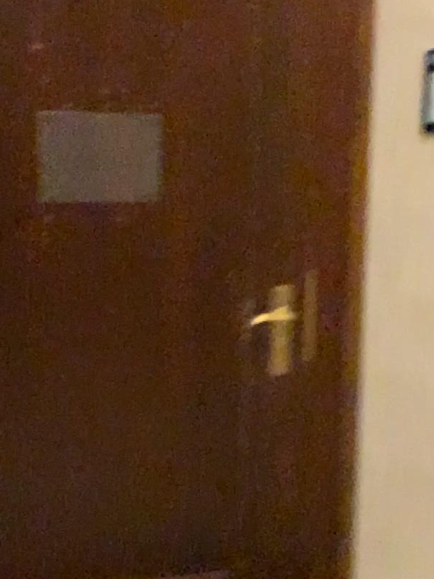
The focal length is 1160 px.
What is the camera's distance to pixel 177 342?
301cm

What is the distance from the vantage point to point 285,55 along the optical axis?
9.90 ft

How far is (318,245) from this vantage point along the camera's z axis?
3.15 meters

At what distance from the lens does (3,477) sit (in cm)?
288

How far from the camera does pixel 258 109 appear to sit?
3007mm

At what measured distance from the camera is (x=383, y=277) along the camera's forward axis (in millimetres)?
3110

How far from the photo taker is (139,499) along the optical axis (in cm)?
303

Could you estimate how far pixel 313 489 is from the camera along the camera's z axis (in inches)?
128

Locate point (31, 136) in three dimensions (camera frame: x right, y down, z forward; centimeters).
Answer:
(-45, -37, 279)

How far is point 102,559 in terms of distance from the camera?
9.87 ft
